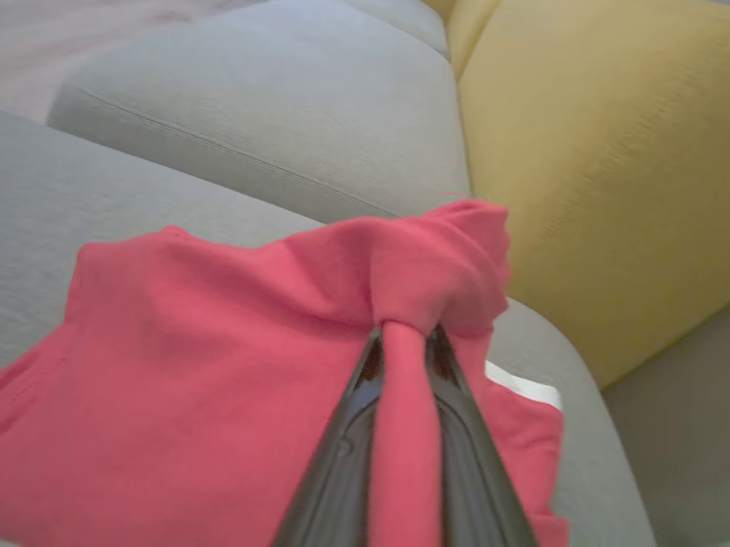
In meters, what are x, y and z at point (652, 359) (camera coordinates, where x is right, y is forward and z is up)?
(0.456, 0.538, -0.135)

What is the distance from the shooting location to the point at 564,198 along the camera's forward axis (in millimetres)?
419

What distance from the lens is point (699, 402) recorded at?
1.502ft

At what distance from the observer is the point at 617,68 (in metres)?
0.396

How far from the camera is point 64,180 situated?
27.7 centimetres

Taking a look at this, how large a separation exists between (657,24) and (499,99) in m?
0.390

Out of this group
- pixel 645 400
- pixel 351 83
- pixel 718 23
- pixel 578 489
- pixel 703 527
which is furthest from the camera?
pixel 351 83

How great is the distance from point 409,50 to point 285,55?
571 mm

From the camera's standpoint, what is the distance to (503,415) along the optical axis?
20.5 centimetres

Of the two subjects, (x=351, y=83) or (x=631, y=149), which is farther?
(x=351, y=83)

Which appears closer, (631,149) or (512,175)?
(631,149)

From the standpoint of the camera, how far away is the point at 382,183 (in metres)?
0.496

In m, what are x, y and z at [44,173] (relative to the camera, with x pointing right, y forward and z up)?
(-0.218, 0.275, 0.068)

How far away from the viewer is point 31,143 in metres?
0.302

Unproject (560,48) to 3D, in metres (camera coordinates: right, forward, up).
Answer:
(0.301, 0.571, 0.350)

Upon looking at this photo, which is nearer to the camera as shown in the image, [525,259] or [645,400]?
[525,259]

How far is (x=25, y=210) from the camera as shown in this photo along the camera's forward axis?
0.241m

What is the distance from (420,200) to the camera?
0.507 metres

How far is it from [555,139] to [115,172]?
465 millimetres

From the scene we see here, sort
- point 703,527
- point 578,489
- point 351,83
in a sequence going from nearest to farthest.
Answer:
point 578,489, point 703,527, point 351,83

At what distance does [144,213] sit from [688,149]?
476 mm

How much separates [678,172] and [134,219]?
479 millimetres
